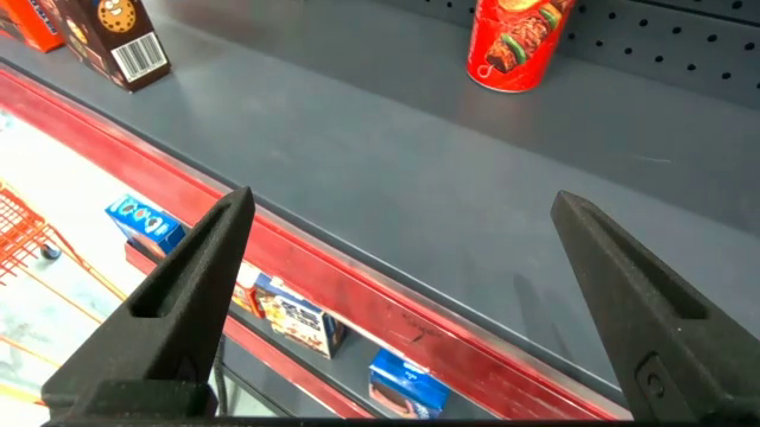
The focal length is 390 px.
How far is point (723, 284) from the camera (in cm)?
20.5
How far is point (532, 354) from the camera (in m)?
0.179
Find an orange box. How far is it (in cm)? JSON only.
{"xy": [27, 25], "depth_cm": 30.3}
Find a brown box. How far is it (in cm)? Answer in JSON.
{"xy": [103, 25], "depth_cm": 26.1}
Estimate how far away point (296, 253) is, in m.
0.214
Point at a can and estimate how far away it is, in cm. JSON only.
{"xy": [518, 25], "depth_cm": 26.8}
